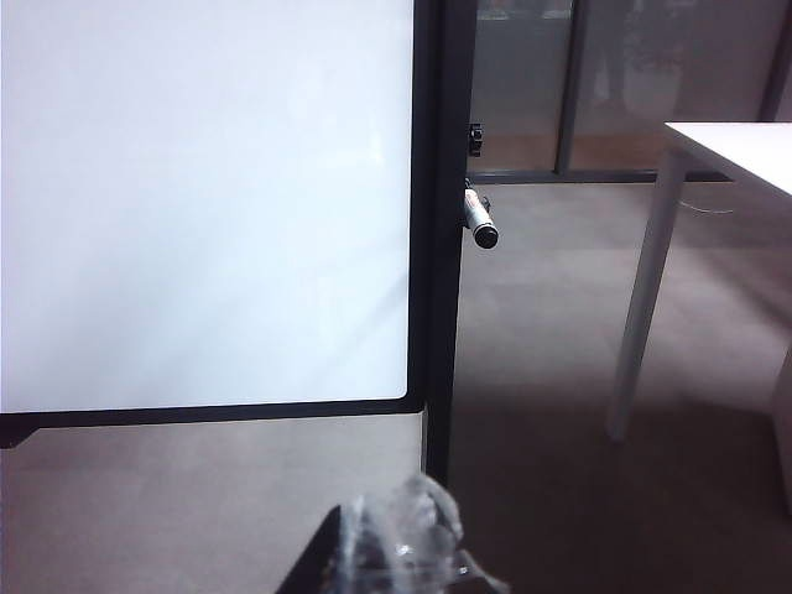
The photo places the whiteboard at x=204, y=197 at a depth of thirty-nine centimetres.
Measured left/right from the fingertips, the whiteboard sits thirteen centimetres to the left.
